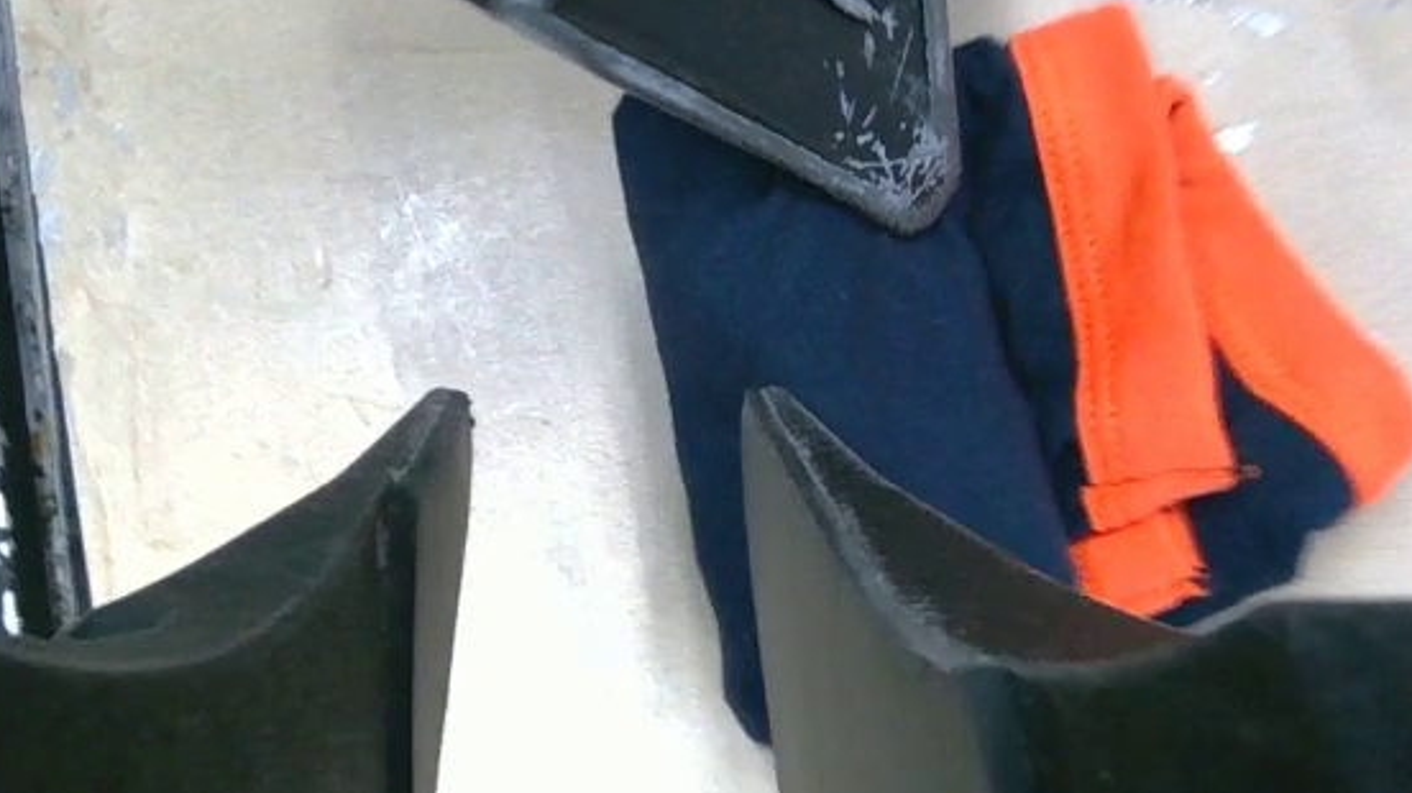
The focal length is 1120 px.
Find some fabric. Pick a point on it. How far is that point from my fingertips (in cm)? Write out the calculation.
Where the fingertips would meet: pixel (607, 411), depth ≈ 15.0 cm
Fabric: pixel (1083, 361), depth ≈ 17.0 cm
Forward = object depth - fingertip depth = 17.0 - 15.0 = 2.0 cm
Right of the fingertips ≈ 7.3 cm
Down from the fingertips ≈ -0.5 cm
Straight-line distance = √(forward² + right² + down²) = √(2.0² + 7.3² + (-0.5)²) = 7.6 cm
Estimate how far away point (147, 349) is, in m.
0.229
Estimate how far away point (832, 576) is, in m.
0.097
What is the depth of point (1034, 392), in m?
0.174
